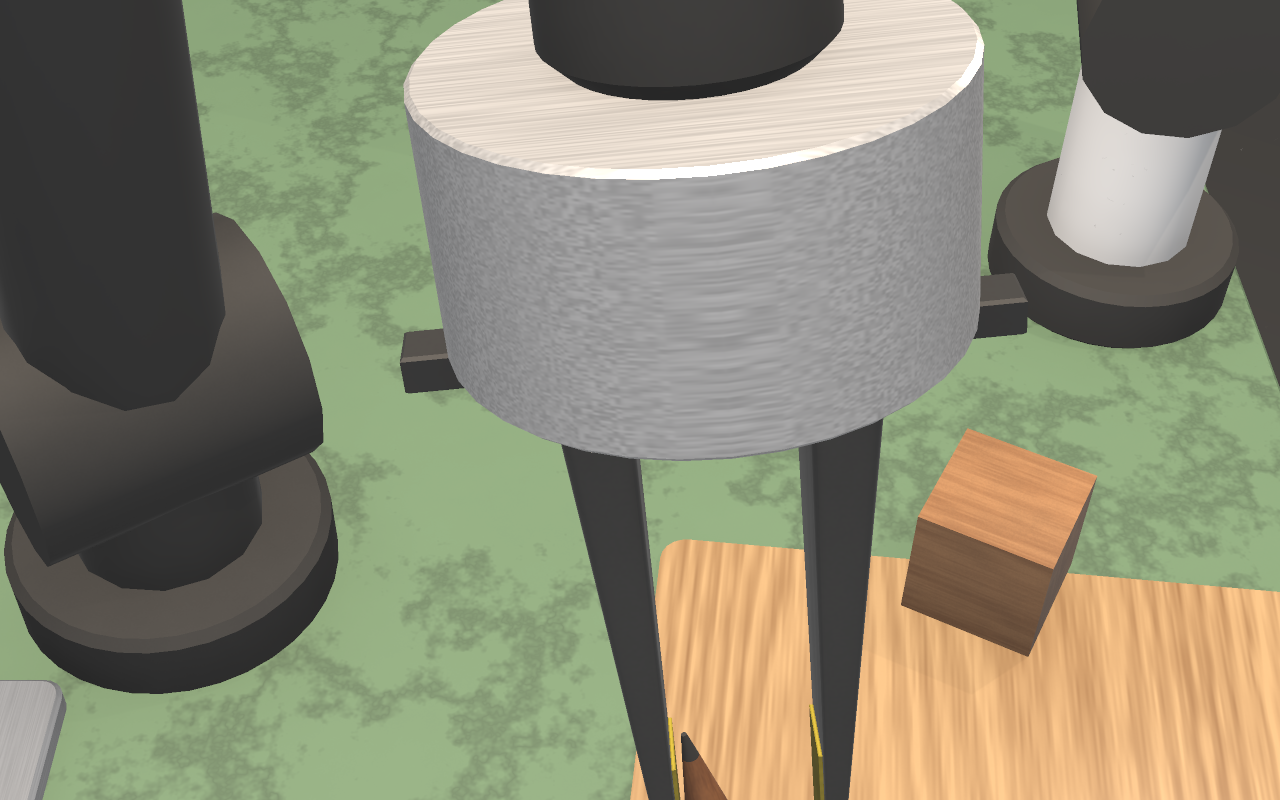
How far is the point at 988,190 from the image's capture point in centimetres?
94.7

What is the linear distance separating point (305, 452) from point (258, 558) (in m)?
0.05

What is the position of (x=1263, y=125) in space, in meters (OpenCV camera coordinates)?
(0.902, -0.397, 2.504)

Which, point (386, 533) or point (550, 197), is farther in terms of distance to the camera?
point (386, 533)

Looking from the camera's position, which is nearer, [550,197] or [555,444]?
[550,197]

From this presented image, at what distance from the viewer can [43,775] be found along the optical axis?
0.67 metres

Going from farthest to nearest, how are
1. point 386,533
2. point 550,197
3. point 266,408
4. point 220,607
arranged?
point 386,533 > point 220,607 > point 266,408 > point 550,197

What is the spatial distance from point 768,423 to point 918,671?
1.712 ft

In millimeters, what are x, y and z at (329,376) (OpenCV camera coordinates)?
(-150, -11, 836)

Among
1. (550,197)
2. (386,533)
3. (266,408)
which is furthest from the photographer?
(386,533)

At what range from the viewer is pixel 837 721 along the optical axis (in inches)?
10.94

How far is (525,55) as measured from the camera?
0.23 m

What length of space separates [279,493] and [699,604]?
18.4 cm

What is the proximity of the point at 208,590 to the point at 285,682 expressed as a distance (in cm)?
5.0

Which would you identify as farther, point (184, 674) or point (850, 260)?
point (184, 674)

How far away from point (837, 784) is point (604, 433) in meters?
0.10

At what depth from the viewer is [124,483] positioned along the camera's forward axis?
628 millimetres

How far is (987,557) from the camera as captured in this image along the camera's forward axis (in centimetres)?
69.4

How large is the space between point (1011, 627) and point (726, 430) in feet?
1.73

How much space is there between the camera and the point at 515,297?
0.21 meters

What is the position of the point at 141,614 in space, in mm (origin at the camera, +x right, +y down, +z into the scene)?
(-198, 85, 688)

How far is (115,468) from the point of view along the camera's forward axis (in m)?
0.62

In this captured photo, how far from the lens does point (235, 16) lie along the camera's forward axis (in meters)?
1.06
